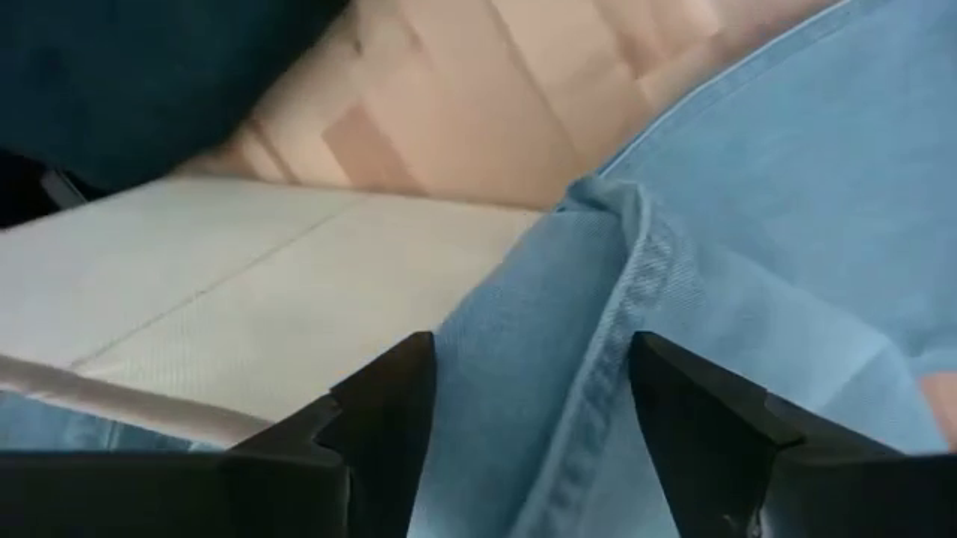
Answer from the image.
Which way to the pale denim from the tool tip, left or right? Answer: right
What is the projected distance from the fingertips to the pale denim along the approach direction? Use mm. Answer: 114
